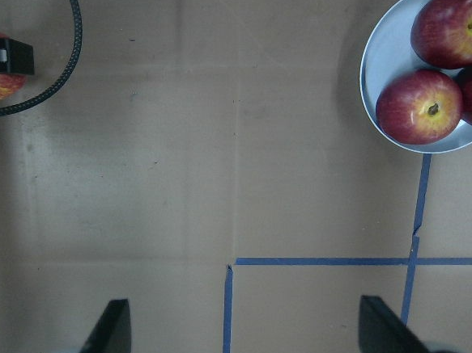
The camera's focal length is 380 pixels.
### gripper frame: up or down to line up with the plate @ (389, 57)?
You'd move up.

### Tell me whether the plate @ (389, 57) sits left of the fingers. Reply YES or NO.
NO.

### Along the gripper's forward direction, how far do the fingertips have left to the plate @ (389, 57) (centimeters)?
Roughly 28.3 cm ahead of the tips.

